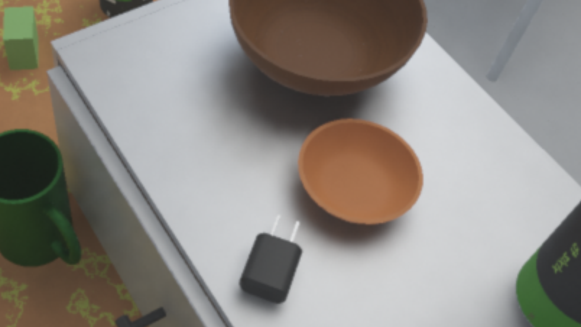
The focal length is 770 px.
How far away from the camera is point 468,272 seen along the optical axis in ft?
1.686

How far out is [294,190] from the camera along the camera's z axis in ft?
1.734

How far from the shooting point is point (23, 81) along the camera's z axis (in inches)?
30.17

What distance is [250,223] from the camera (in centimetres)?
50.9

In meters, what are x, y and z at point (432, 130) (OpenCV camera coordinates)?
(0.099, -0.023, 0.575)

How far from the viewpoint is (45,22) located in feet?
2.676

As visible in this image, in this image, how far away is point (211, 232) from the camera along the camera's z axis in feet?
1.642

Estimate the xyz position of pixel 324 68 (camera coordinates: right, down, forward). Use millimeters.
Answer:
(24, -71, 588)

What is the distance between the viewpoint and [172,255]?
49.9cm

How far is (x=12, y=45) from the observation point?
0.743 meters

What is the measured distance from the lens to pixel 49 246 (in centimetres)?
63.9
